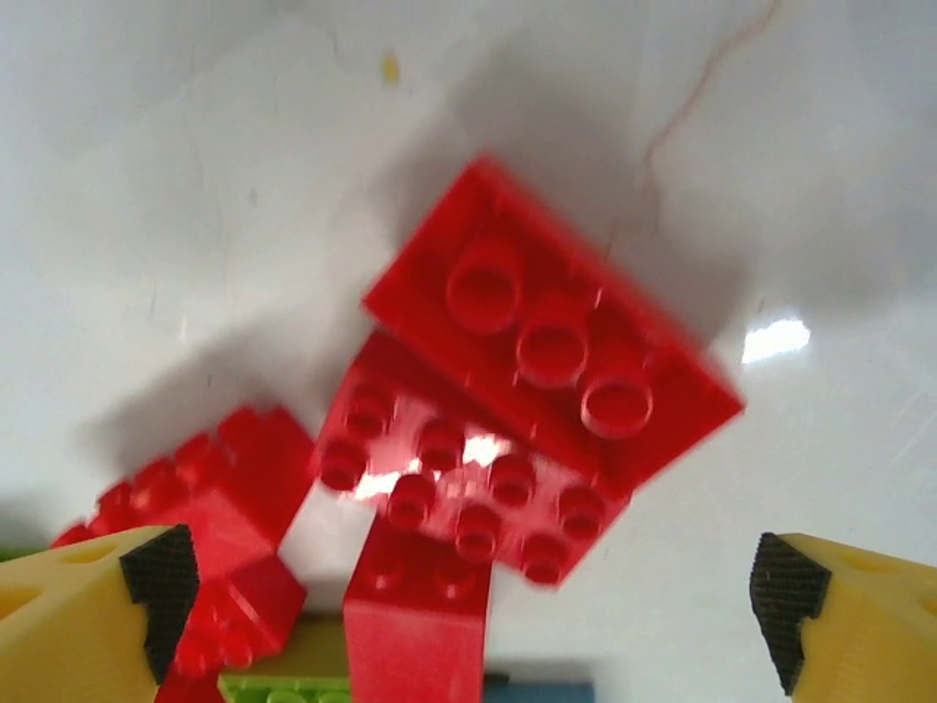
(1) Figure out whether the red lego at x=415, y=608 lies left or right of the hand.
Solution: Left.
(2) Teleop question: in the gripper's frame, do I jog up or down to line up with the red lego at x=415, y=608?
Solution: Down.
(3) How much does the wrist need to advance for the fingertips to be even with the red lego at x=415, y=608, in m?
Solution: Approx. 0.018 m.
